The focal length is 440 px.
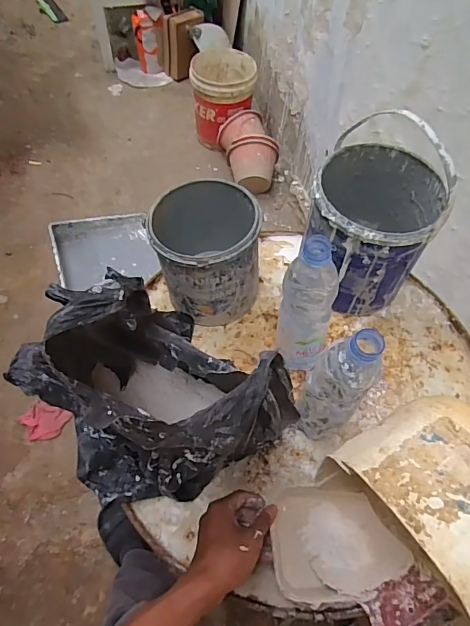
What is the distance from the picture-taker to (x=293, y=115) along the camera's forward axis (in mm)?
2114

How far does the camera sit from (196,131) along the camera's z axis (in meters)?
2.470

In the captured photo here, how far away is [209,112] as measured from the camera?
2275mm

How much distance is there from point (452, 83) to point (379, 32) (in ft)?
1.351

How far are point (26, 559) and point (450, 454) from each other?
140.2cm

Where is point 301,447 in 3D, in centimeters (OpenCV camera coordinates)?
(9.0, 18.2, 59.8)

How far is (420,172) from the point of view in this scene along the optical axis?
2.138 ft

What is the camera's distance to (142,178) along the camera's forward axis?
7.764ft

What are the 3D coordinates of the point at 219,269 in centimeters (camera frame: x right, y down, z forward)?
(-2.1, -5.8, 58.7)

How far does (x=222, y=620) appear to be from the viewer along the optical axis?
49.17 inches

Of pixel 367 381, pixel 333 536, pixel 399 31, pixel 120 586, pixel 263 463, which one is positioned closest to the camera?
pixel 367 381

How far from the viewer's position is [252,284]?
2.199 ft

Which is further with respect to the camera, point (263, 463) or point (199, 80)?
point (199, 80)

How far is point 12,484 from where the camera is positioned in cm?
143.7

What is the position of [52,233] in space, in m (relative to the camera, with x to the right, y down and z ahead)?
(-0.544, -0.238, 1.321)

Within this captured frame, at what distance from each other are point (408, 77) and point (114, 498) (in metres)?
1.255

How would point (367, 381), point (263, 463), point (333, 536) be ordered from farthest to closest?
point (263, 463)
point (333, 536)
point (367, 381)

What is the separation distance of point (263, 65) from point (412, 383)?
7.600 feet

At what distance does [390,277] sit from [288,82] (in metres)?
1.789

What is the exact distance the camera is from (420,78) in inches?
45.31

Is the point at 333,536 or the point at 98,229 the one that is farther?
the point at 98,229

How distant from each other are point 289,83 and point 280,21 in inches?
12.47

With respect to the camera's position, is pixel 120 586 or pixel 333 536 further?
pixel 120 586
